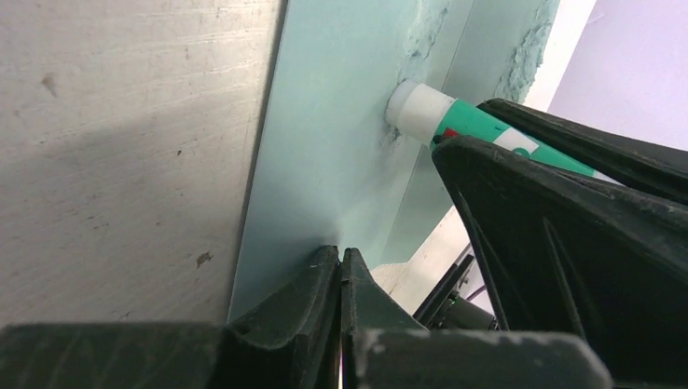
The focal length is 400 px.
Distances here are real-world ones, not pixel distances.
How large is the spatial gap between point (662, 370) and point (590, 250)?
3.6 centimetres

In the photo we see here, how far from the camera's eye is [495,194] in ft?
0.388

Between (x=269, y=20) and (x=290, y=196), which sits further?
(x=290, y=196)

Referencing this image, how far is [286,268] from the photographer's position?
0.131 meters

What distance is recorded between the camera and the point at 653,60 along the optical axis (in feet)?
1.695

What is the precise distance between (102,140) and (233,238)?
0.146 feet

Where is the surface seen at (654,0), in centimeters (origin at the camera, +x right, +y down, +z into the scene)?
(38.6, -24.1, 49.4)

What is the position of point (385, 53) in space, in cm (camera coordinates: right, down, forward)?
(1.2, -4.2, 12.2)

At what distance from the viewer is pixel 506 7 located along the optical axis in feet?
0.575

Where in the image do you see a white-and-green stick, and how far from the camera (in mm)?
(463,121), 127 mm

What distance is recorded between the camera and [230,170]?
0.091 m

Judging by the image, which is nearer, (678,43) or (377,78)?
(377,78)

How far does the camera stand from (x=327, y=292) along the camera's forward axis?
0.101 meters

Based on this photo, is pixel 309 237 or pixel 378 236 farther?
pixel 378 236

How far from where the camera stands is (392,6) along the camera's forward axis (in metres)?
0.114

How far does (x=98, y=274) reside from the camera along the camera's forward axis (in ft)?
0.244

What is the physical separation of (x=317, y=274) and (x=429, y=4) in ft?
0.302
